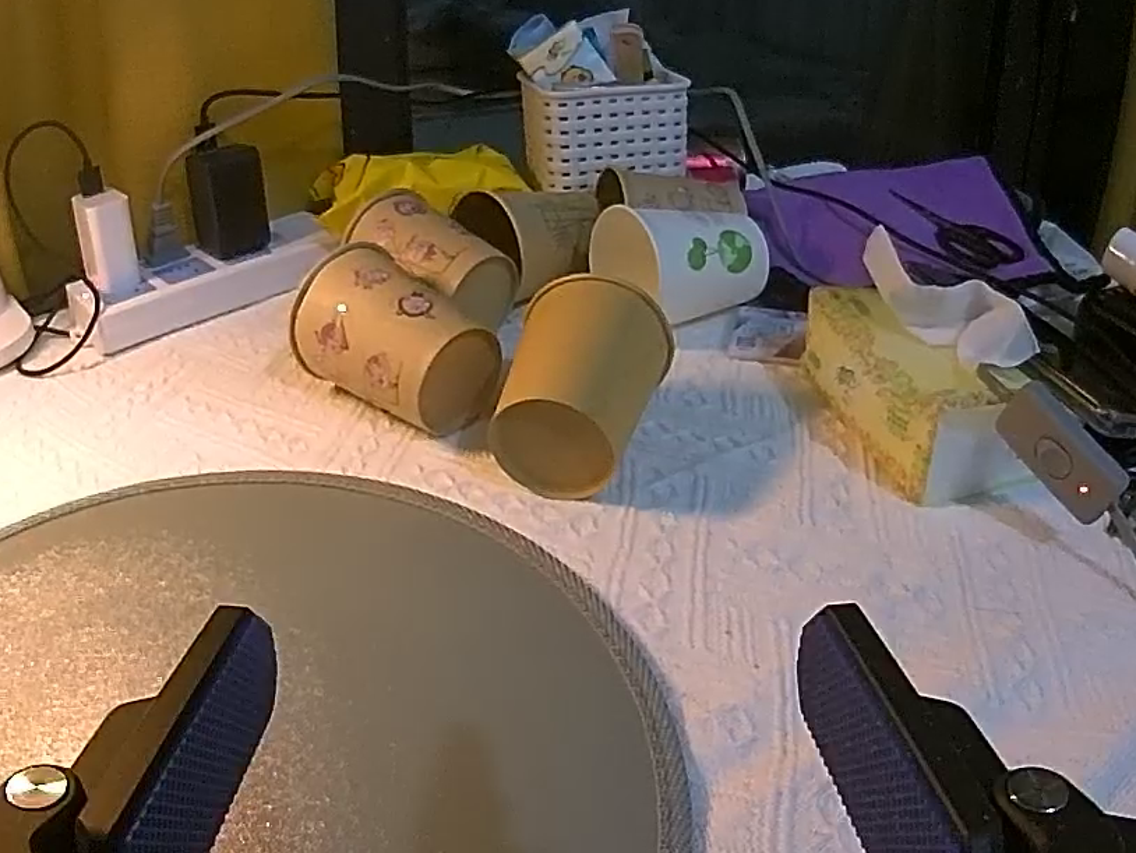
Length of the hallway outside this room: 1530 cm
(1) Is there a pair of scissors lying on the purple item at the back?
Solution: Yes, there is.
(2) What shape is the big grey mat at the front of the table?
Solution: Round
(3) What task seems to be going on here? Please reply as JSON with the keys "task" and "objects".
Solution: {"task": "picking up or tidying paper cups lying on a table", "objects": ["paper cups", "round mat"]}
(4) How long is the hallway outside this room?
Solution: 1530 cm
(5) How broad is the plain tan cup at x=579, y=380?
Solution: 5.7 cm, roughly.
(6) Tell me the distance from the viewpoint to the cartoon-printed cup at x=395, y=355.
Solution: Looks like 36.9 cm.
